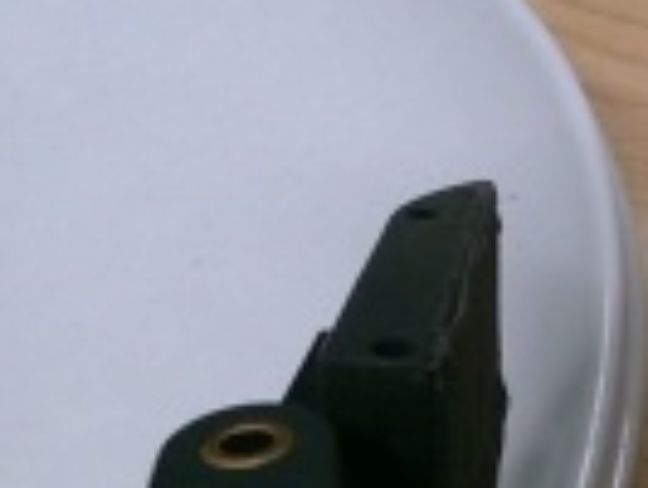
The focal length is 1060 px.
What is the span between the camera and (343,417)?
74 millimetres

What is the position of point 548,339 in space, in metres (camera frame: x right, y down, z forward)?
(0.027, 0.011, 0.124)

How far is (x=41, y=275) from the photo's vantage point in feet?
0.631

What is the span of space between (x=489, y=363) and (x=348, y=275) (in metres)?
0.075

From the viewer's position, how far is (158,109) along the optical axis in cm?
20.3

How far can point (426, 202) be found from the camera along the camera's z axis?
3.89 inches

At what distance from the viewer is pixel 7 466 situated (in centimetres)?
16.8

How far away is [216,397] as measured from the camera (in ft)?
0.519

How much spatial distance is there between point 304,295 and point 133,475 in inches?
1.37

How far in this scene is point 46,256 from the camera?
0.195m

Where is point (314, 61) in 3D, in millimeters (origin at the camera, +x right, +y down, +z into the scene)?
(-1, -32, 190)

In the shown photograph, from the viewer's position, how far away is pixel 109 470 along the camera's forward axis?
15.8 cm

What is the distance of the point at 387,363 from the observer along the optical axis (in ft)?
0.240

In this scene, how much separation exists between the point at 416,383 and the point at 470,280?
0.016 m

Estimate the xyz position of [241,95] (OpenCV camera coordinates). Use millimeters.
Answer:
(-13, -26, 195)

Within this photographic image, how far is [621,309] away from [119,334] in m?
0.088
